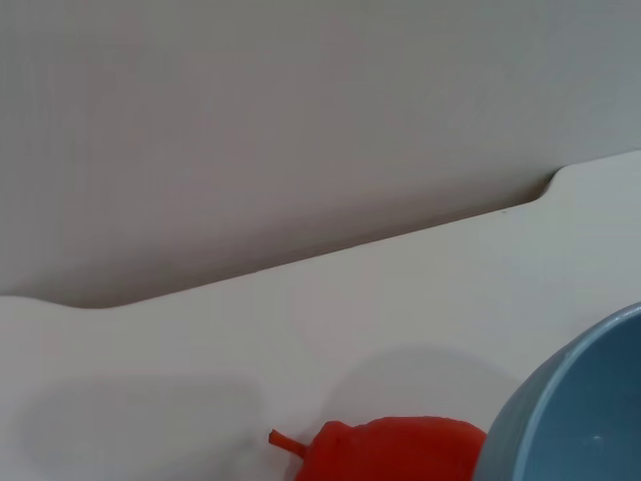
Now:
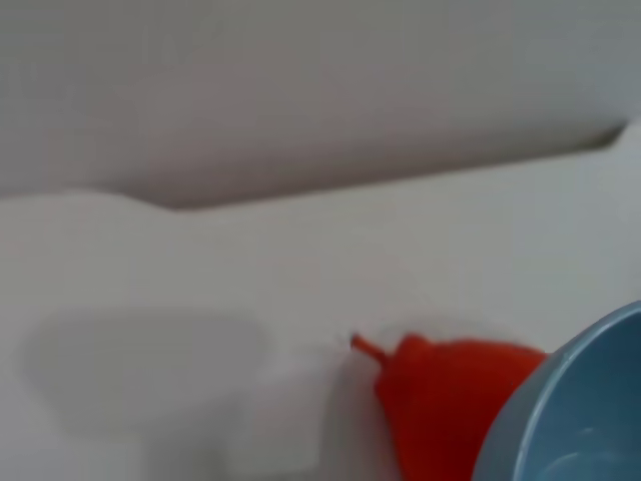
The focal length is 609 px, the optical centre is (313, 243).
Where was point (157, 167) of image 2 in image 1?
[69, 263]
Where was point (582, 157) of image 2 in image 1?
[510, 209]
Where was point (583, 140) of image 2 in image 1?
[512, 190]
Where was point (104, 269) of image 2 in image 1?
[13, 376]
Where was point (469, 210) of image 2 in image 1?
[398, 274]
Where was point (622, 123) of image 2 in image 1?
[549, 171]
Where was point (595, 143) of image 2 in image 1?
[525, 192]
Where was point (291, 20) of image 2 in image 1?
[185, 112]
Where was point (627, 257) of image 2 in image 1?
[561, 306]
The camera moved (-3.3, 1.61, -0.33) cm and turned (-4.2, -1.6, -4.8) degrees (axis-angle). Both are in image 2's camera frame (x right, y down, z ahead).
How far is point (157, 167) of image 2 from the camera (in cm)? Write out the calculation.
Same point in image 1: (69, 263)
Lens distortion: small
Without the rotation = (69, 263) rotated by (4.2, 1.6, 4.8) degrees = (89, 199)
Disparity in x = 89 - 157 = -68 px
Pixels from centre = 89 - 313 = -224 px
Depth = (focal length * move right - pixels from centre * move ahead) / disparity = (609 * (-3.3) - (-224) * (-0.33)) / (-68) = (-2009.7 - 73.92) / (-68) = -2083.62 / (-68) = 30.6 cm
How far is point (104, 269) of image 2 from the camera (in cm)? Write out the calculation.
Same point in image 1: (13, 376)
Lens distortion: small
Without the rotation = (13, 376) rotated by (4.2, 1.6, 4.8) degrees = (29, 304)
Disparity in x = 29 - 104 = -75 px
Pixels from centre = 29 - 313 = -284 px
Depth = (focal length * move right - pixels from centre * move ahead) / disparity = (609 * (-3.3) - (-284) * (-0.33)) / (-75) = (-2009.7 - 93.72) / (-75) = -2103.42 / (-75) = 28.0 cm
